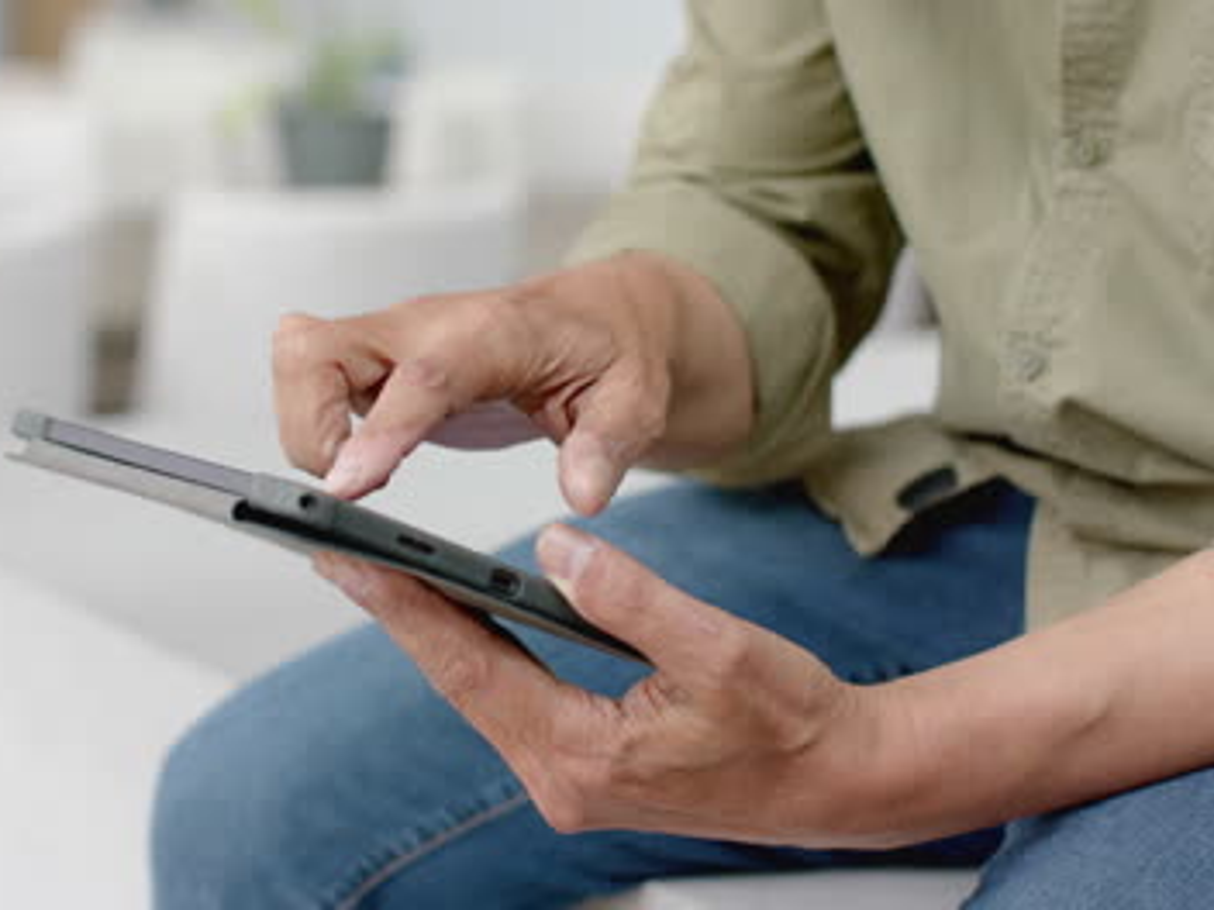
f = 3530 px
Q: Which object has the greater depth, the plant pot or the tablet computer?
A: The plant pot
